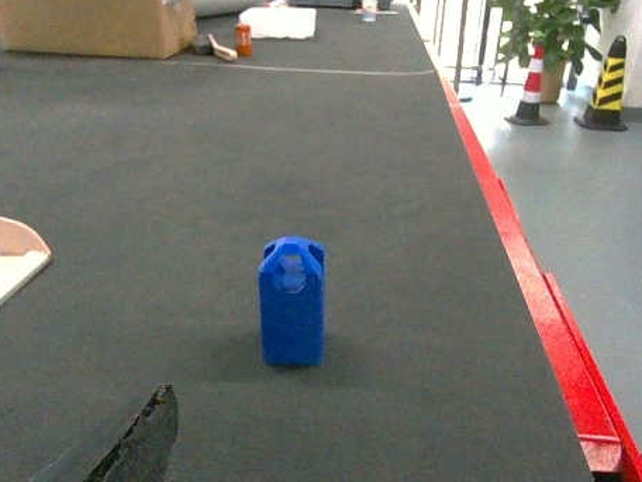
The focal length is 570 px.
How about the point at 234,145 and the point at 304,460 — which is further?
the point at 234,145

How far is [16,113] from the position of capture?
1.06 meters

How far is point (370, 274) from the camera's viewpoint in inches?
21.97

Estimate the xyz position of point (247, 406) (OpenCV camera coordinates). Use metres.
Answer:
(-0.051, 0.115, 0.389)

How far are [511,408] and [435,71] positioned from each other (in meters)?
1.23

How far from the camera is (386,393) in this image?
1.311 ft

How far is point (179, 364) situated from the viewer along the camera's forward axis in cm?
43.1

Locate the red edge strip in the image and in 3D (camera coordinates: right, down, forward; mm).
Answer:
(527, 288), at (200, 46, 535)

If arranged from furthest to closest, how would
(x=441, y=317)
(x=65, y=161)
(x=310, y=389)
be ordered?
(x=65, y=161)
(x=441, y=317)
(x=310, y=389)

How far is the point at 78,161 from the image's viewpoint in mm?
841

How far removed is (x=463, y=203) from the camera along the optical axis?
72.3 cm

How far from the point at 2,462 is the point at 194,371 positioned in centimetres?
13.0

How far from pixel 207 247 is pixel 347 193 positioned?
221mm

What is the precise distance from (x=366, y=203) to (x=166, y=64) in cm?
98.6

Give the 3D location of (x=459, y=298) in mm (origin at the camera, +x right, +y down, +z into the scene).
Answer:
(129, 53, 517)

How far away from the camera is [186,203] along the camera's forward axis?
28.02 inches

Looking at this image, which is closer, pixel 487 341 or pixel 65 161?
pixel 487 341

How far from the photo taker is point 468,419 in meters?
0.38
